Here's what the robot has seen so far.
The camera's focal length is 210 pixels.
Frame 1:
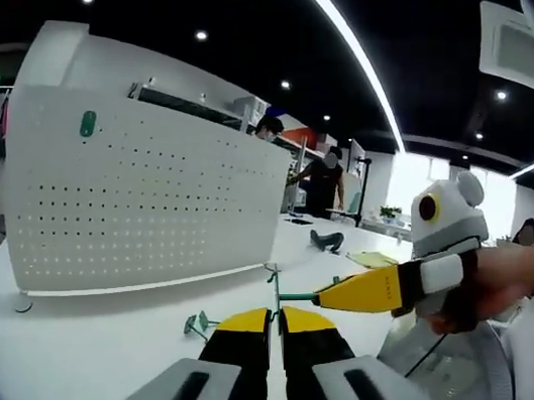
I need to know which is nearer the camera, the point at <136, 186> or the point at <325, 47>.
The point at <136, 186>, it seems.

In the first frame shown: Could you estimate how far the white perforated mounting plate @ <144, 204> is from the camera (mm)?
The camera is 359 millimetres from the white perforated mounting plate @ <144, 204>.

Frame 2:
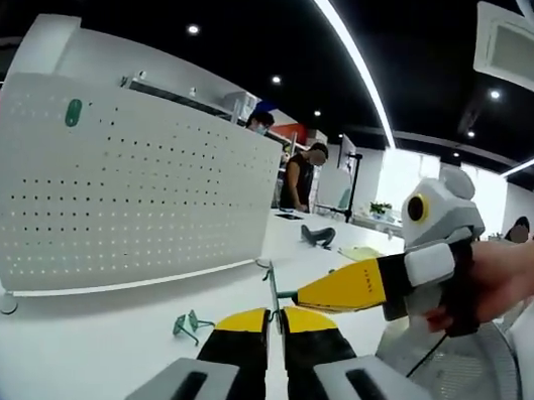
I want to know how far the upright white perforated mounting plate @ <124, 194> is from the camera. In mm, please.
Its depth is about 317 millimetres.

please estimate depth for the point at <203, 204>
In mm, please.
About 461 millimetres.

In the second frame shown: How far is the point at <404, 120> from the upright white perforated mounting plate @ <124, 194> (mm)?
Straight line: 5090 millimetres.

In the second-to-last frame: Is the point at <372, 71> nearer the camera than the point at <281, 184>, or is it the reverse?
Should be the point at <281, 184>.

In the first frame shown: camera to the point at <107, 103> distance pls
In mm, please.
Roughly 261 millimetres from the viewpoint.

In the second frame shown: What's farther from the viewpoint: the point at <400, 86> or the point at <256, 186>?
The point at <400, 86> sits farther back.

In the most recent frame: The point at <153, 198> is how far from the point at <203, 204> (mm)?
Just about 121 millimetres.

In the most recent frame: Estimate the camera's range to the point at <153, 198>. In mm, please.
The point at <153, 198> sits about 366 millimetres away.

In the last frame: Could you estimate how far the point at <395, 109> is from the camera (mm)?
It's 3482 millimetres away.

